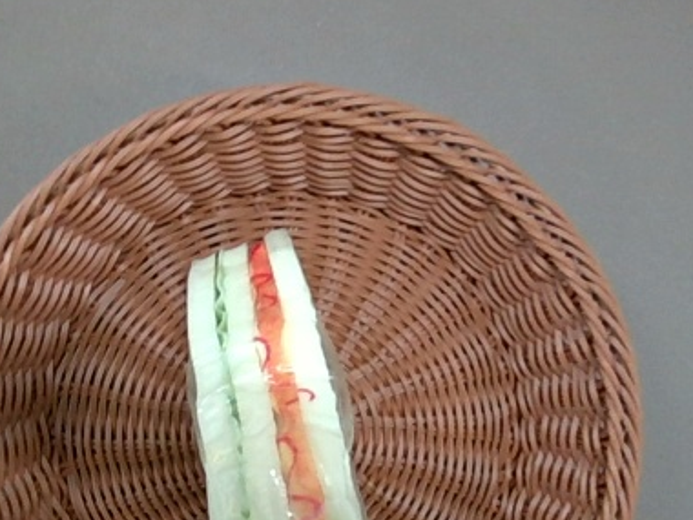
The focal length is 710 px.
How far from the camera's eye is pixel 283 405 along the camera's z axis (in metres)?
0.241

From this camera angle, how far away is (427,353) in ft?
1.079

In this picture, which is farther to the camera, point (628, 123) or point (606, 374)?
point (628, 123)

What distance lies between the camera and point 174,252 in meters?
0.323

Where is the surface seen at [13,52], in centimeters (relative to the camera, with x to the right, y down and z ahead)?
(-15.5, -9.6, 32.9)

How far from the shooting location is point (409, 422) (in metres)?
0.326

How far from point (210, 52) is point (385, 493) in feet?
0.733

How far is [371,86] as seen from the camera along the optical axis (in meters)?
0.349

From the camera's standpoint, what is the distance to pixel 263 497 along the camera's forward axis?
218 mm

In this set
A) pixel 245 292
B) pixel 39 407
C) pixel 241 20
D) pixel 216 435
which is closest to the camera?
pixel 216 435

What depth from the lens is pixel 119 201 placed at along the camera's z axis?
0.297 m

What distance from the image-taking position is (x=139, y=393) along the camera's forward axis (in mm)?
315

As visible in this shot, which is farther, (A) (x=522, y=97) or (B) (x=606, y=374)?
(A) (x=522, y=97)

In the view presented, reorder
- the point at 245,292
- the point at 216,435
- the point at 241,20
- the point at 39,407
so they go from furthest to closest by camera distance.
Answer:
the point at 241,20
the point at 39,407
the point at 245,292
the point at 216,435

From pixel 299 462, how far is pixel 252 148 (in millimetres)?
139

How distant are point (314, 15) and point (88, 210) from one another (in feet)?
0.474

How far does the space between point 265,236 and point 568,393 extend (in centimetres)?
14.9

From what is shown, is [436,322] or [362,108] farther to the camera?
[436,322]

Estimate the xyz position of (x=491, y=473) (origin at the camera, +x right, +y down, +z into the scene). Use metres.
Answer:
(0.068, 0.101, 0.332)

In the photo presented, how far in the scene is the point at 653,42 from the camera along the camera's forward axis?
0.367 meters

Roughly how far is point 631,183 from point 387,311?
0.461ft

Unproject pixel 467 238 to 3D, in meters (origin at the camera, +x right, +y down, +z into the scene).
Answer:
(0.053, -0.009, 0.321)

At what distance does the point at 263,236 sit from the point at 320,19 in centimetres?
10.8
